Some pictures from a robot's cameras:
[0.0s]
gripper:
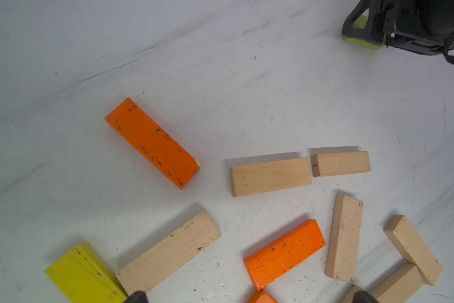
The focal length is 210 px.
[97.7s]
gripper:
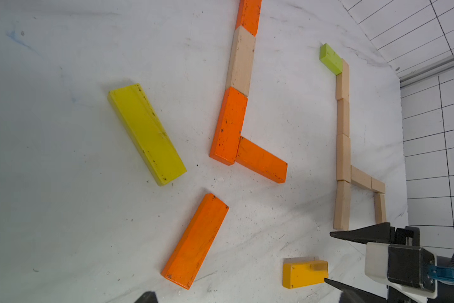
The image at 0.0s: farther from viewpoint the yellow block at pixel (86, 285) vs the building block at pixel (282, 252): The building block.
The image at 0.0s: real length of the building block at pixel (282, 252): 9.0 cm.
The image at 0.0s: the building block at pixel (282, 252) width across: 3.2 cm.
